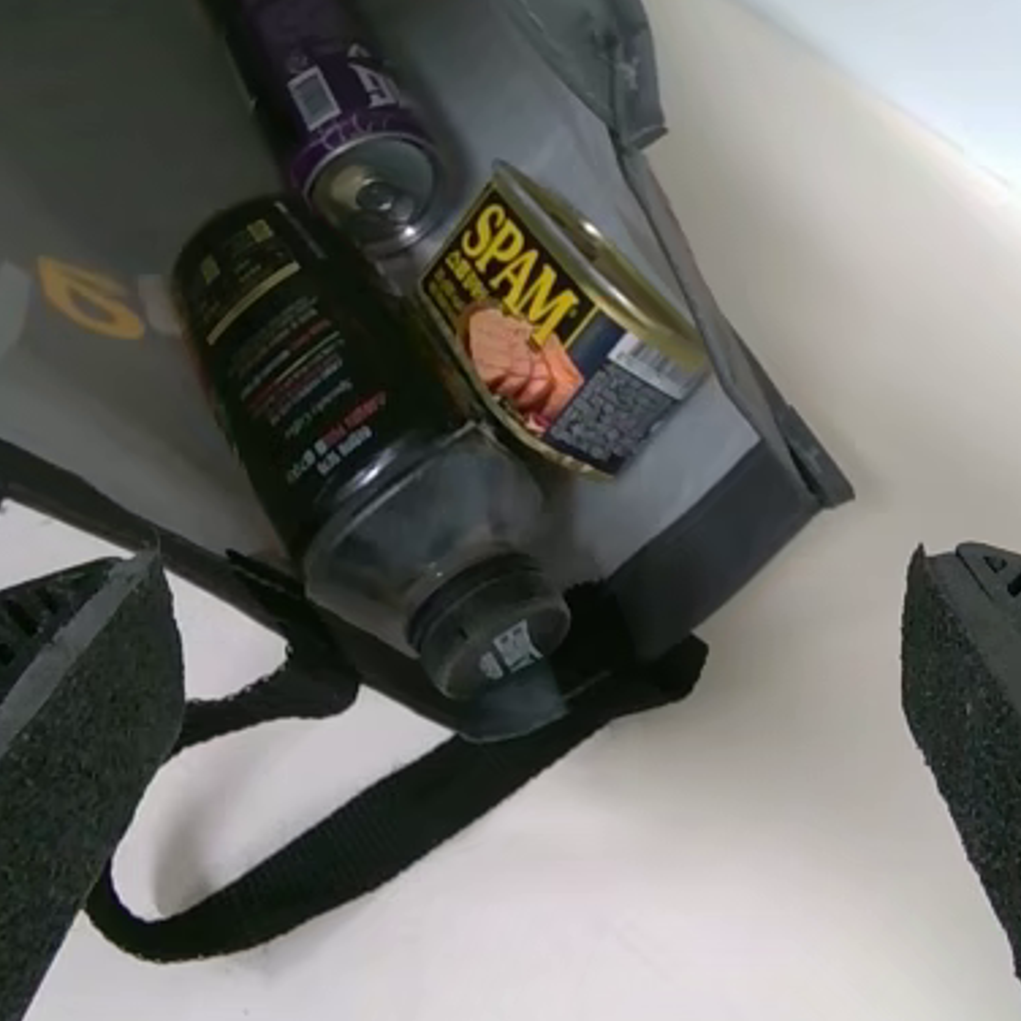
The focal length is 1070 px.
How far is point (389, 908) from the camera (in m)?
0.28
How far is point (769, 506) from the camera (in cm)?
29.3
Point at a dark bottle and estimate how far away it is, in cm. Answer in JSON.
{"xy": [395, 500], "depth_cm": 27.1}
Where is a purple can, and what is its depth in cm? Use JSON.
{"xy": [354, 147], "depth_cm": 36.1}
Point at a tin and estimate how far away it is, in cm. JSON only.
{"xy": [571, 343], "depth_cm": 29.1}
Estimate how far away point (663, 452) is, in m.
0.32
